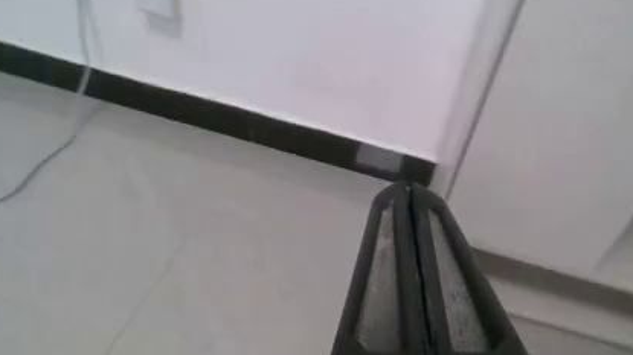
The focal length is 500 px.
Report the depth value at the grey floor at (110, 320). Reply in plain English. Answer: The range from the camera to the grey floor at (110, 320) is 80.1 centimeters.
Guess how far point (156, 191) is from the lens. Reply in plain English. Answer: Looking through the camera, point (156, 191) is about 100.5 centimeters away.
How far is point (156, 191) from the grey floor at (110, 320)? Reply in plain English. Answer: Taking depth into account, point (156, 191) and the grey floor at (110, 320) are 28.5 centimeters apart.
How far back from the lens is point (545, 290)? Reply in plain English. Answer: The depth of point (545, 290) is 89.3 centimeters.
